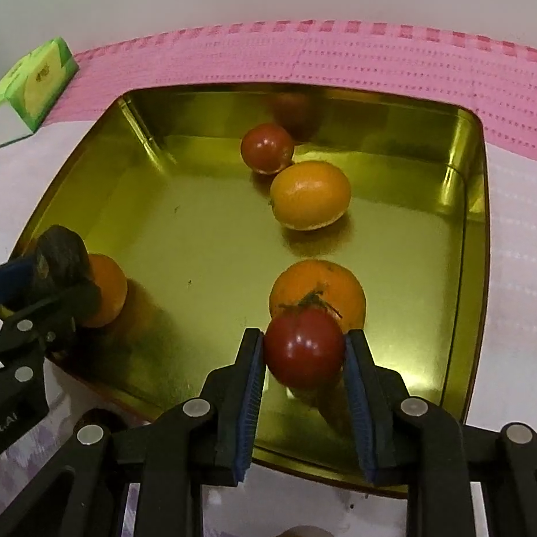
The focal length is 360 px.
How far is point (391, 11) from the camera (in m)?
0.276
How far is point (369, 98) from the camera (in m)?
0.173
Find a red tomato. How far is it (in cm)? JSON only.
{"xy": [302, 345], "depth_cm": 11.0}
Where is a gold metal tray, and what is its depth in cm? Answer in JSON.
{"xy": [158, 191], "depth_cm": 22.4}
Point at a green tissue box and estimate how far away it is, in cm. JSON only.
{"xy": [19, 102], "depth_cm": 28.0}
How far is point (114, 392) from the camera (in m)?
0.143
